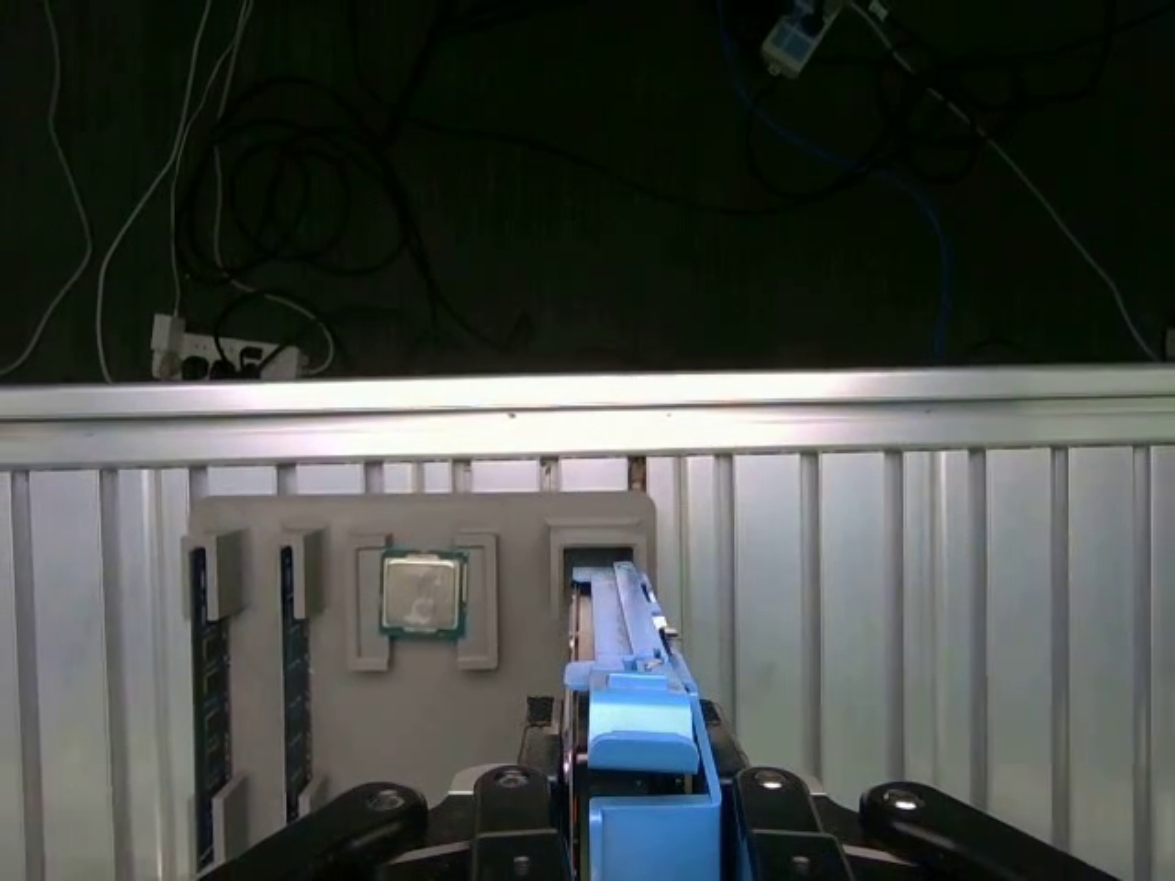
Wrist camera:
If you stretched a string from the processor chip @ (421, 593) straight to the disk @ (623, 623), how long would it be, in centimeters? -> 15.0 centimeters.
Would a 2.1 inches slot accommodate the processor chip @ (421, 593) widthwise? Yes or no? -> Yes.
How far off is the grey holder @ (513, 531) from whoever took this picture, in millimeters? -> 321 millimeters.
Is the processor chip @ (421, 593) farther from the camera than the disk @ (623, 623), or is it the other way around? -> The processor chip.
